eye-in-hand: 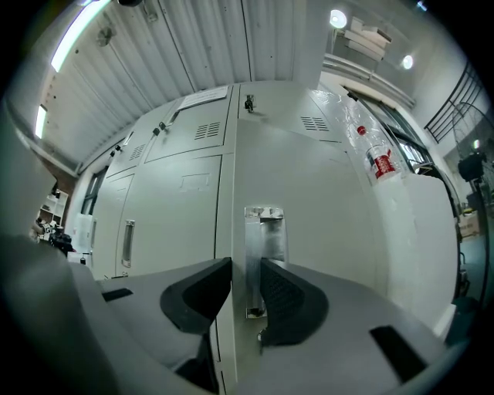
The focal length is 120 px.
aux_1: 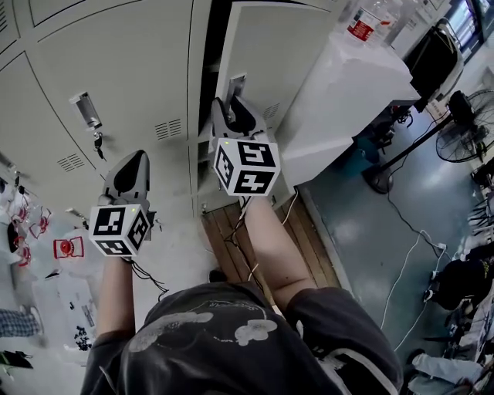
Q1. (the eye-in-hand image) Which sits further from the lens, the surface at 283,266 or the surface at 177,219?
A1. The surface at 177,219.

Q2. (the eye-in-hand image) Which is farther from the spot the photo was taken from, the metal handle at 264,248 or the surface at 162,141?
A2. The surface at 162,141.

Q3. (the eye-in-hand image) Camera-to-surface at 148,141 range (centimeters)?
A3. Around 32.4 centimetres.

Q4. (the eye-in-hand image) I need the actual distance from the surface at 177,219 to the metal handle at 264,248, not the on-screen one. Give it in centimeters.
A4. Around 17.7 centimetres.

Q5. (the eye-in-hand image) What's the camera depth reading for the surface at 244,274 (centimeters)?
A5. Around 10.5 centimetres.

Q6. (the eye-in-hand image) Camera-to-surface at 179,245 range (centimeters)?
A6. Around 18.9 centimetres.

